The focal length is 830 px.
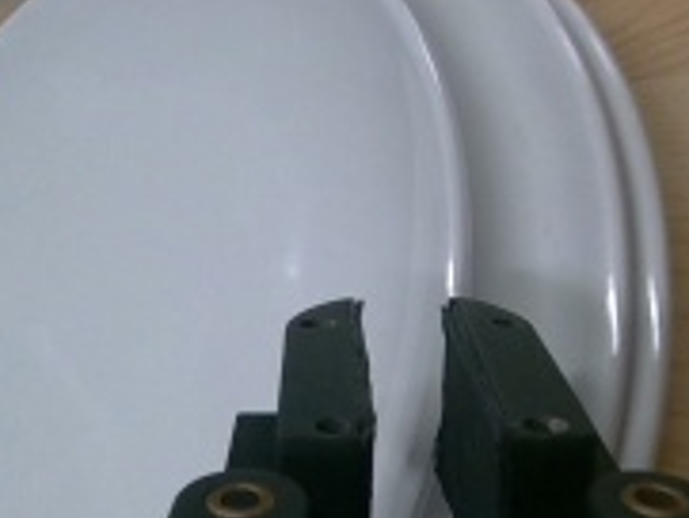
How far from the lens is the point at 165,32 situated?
0.194m

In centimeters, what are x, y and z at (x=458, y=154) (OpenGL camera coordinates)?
(1.6, 1.4, -11.4)

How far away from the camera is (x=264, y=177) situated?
0.571 ft

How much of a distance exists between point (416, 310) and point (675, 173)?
5.2 cm

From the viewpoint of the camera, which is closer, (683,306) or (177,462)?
(683,306)

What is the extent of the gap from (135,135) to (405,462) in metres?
0.127

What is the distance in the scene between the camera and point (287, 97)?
0.560 feet

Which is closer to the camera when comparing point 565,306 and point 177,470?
point 565,306

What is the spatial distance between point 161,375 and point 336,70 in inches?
2.93

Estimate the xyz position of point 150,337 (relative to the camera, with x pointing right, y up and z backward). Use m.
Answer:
(-0.043, -0.018, -0.184)

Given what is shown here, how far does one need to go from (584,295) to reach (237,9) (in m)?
0.110

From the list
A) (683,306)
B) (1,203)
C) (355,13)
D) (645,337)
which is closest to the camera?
(645,337)

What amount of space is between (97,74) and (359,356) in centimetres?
14.7

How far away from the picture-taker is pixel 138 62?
0.200 metres

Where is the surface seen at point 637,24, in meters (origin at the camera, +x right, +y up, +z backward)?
(0.051, 0.040, -0.147)

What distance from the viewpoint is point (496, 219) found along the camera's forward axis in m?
0.114

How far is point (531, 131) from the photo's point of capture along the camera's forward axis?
117mm

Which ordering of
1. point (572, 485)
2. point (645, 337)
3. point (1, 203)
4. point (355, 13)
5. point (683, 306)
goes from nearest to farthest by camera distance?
point (572, 485) < point (645, 337) < point (683, 306) < point (355, 13) < point (1, 203)

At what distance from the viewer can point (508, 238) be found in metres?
0.112

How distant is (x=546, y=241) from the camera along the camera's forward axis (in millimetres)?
108

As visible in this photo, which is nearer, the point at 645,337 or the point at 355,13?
the point at 645,337

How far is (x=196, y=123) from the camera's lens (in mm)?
189

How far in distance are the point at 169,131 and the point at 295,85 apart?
3.9cm
